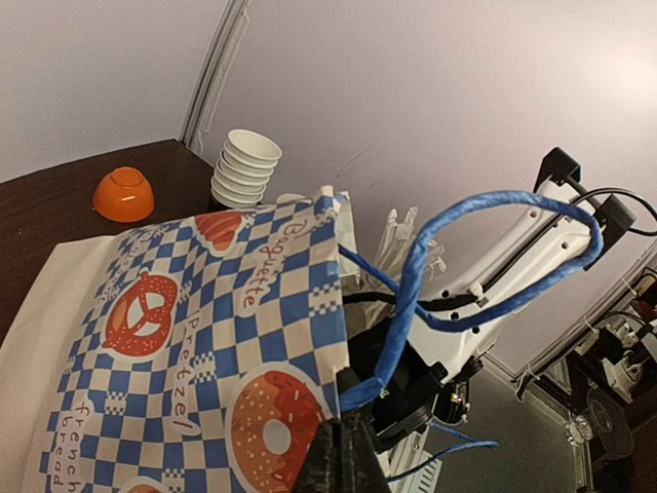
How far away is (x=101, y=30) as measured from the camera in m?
0.416

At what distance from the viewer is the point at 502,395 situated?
0.620 meters

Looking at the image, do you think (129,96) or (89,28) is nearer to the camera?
(89,28)

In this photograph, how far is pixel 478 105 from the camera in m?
0.546

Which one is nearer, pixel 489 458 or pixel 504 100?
pixel 489 458

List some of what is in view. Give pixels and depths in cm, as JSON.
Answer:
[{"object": "orange bowl", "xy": [123, 193], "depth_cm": 48.6}, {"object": "blue-checked paper bag", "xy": [205, 339], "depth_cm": 12.6}]

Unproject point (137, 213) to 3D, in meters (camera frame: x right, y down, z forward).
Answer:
(-0.339, -0.073, 0.512)

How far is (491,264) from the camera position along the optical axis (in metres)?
0.234

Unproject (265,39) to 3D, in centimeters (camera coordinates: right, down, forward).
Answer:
(-16.3, -48.5, 65.7)

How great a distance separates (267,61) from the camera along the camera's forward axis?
0.675 metres

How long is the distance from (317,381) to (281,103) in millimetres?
719

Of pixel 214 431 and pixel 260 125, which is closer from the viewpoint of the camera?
pixel 214 431

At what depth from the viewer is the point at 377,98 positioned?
2.027 ft

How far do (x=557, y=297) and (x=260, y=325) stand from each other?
0.675 metres

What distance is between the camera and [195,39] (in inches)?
24.50

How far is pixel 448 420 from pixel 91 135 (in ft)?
2.803

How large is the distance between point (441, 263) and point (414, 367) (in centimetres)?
24.0

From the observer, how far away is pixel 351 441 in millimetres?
77
